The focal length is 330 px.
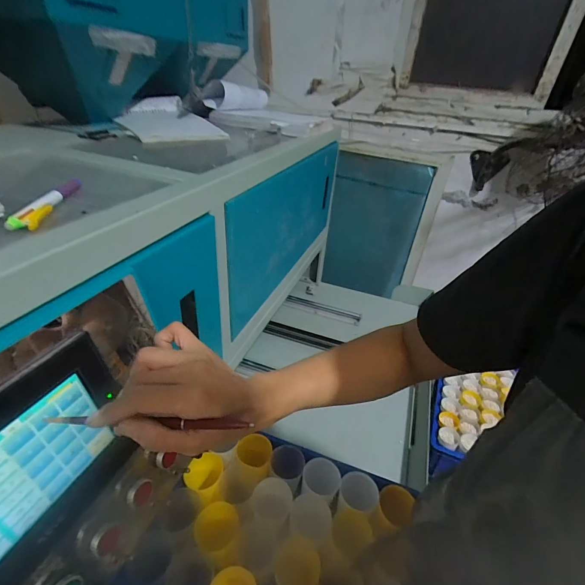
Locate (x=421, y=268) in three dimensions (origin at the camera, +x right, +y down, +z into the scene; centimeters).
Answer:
(57.2, -10.3, 142.7)

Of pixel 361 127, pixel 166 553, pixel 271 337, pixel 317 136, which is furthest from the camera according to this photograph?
pixel 361 127

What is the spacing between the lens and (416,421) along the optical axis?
0.78 m

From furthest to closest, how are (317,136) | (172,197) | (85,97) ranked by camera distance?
1. (317,136)
2. (85,97)
3. (172,197)

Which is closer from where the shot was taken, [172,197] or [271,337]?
[172,197]

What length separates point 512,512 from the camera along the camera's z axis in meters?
0.21

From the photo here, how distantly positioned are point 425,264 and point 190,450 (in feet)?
4.52

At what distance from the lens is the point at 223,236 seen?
1.764 feet

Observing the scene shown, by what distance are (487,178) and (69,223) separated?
1.46m

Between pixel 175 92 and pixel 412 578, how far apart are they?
3.216 ft

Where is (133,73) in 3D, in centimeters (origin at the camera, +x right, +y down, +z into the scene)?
(-32.3, -44.7, 67.5)

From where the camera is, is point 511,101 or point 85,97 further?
point 511,101

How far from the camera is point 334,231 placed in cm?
142.6

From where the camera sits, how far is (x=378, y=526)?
19.15 inches

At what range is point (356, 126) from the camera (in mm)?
1309

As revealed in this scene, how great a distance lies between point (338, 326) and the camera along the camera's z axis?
42.97 inches

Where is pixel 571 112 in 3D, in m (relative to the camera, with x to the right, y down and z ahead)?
(0.733, -0.473, 0.842)

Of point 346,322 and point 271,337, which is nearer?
point 271,337

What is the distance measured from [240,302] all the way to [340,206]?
2.783ft

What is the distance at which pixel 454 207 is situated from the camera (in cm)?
141.6

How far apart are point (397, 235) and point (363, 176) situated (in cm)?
30.9

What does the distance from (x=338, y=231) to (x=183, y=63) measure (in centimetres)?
88.4

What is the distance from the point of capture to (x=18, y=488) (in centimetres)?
25.1
